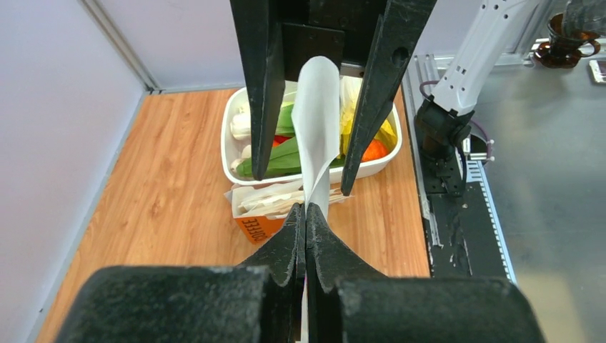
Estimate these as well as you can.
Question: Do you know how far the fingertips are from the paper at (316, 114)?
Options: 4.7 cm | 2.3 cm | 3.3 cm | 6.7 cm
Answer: 4.7 cm

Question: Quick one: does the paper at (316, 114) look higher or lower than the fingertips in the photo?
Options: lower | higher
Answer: higher

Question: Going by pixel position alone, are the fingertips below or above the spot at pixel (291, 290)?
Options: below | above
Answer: above

